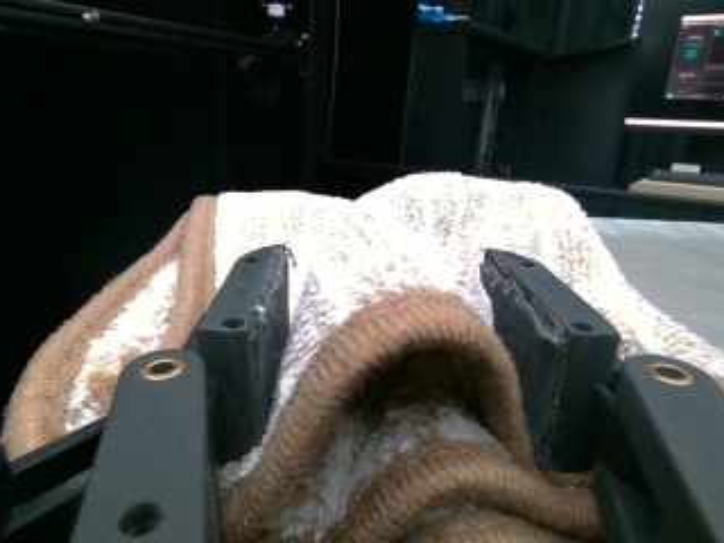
### The spot at 96,39: less than 60 cm from camera?
(A) No (B) Yes
(A)

### What's the distance to the spot at 410,125 from the camera position?
(A) 209 cm (B) 104 cm (C) 73 cm (D) 147 cm
(D)

### Tell me how far into the scene the spot at 109,236 sits, measured from the camera.
(A) 82 cm (B) 116 cm (C) 58 cm
(B)

### between the spot at 166,123 and the spot at 317,173 which is further from camera
(A) the spot at 166,123 (B) the spot at 317,173
(B)

### Check if the spot at 537,313 is closer to camera than the spot at 573,73.
(A) Yes (B) No
(A)

